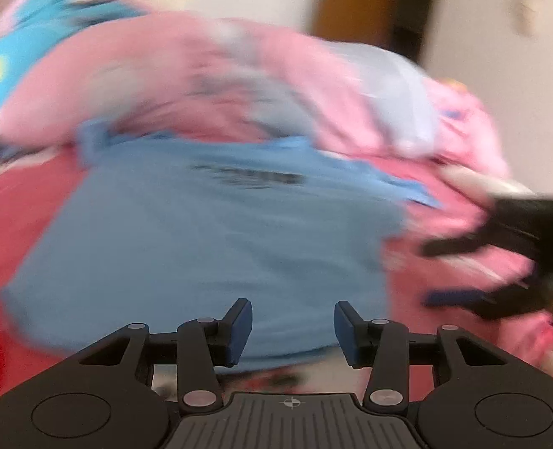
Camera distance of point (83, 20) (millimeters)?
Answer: About 421 mm.
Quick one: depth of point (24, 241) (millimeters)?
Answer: About 224 mm.
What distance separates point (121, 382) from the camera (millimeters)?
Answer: About 62 mm.
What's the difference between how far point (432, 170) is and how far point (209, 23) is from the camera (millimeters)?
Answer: About 260 mm.
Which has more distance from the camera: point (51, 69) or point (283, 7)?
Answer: Point (283, 7).
